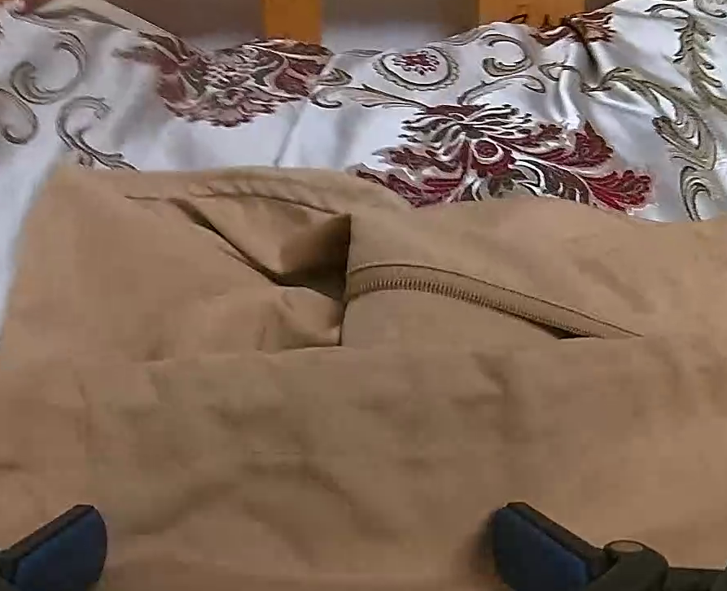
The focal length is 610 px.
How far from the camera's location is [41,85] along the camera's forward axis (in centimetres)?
32.0

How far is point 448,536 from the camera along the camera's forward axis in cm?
13.1

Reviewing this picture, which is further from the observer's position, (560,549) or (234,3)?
(234,3)

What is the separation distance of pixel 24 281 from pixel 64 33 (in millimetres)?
248

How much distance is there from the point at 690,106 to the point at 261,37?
0.331 m

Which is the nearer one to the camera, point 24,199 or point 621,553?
point 621,553

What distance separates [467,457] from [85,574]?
90 millimetres

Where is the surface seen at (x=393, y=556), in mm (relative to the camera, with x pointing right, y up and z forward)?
(8, -59, 128)

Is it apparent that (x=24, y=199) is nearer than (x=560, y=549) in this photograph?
No

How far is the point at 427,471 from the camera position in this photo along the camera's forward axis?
134 millimetres

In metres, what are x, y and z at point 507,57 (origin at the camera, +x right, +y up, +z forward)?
(0.114, 0.185, 0.434)

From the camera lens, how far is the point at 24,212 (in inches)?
9.95

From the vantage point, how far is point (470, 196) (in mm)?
283

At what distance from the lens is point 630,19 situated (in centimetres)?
44.8

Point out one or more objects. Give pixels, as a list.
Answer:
- large tan jacket (335, 425)

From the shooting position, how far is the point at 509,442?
138mm

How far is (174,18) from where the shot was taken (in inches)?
17.13

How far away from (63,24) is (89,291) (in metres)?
0.277
